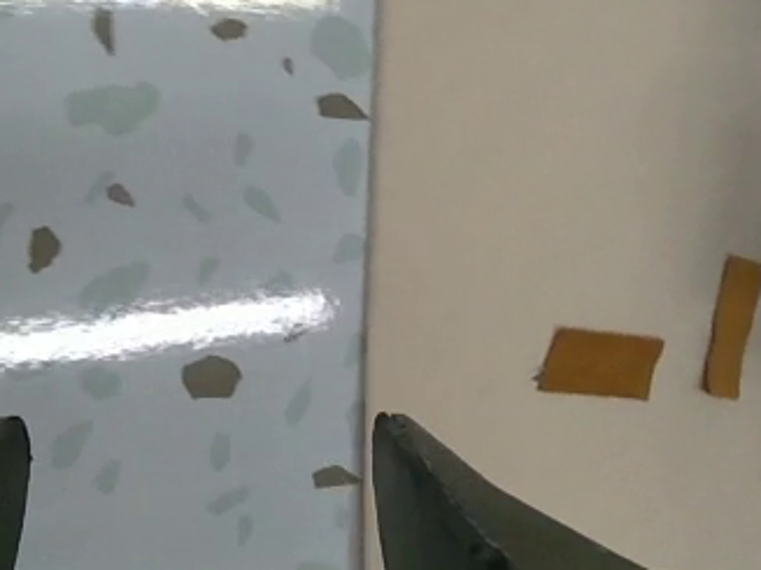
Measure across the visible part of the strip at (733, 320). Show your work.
Actual size ≈ 5.7 cm
Edges: (718, 397), (747, 258)
Size in the image = √((747 - 718)² + (397 - 258)²) = 142 px
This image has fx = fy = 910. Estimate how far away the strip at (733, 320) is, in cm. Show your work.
Depth = focal length × actual size / size in the image = 910 × 5.7 / 142 = 36.5 cm
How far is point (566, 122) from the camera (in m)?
0.31
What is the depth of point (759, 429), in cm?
38.3
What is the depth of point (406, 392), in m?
0.30
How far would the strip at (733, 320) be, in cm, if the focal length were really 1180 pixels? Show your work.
Depth = focal length × actual size / size in the image = 1180 × 5.7 / 142 = 47.4 cm
